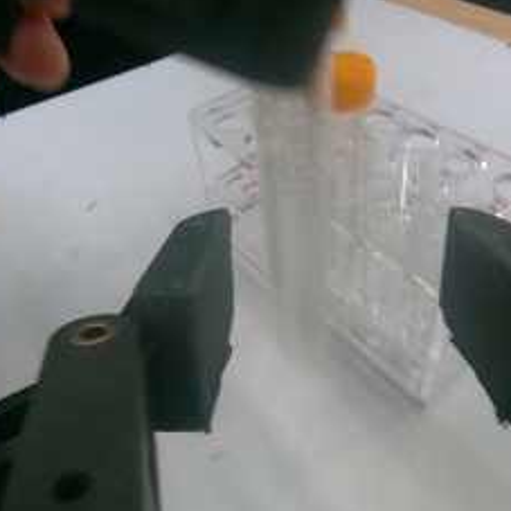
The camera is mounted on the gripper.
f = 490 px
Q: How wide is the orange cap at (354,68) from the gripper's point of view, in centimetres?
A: 1.3 cm
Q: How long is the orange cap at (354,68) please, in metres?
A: 0.018 m
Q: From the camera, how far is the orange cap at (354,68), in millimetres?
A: 150 mm
